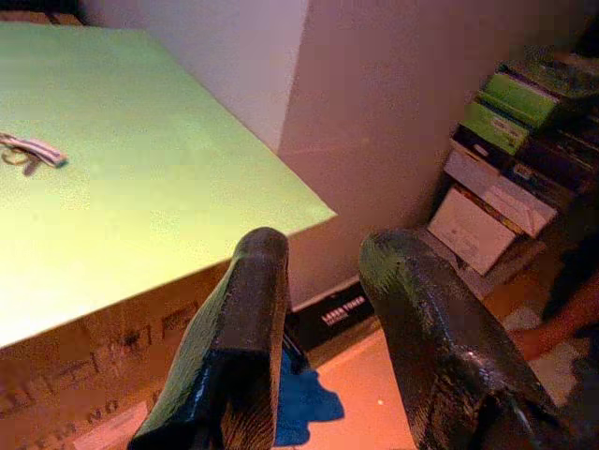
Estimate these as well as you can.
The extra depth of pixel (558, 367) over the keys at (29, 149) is 22 in.
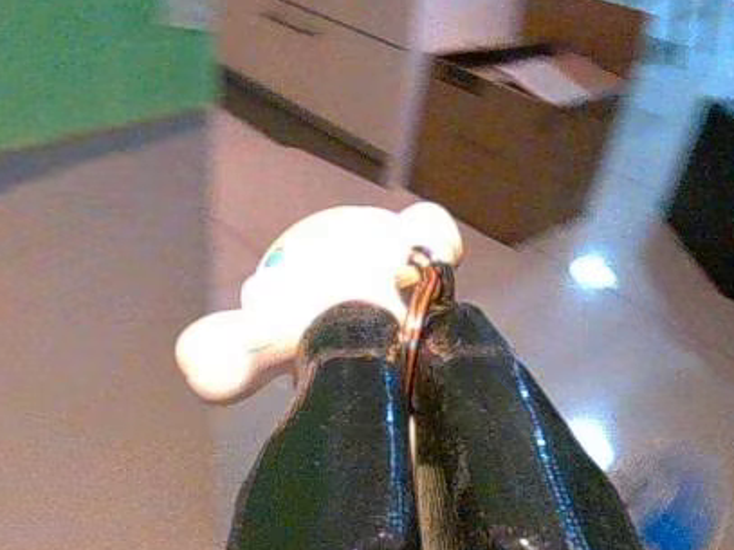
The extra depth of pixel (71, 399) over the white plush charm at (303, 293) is 17 in.
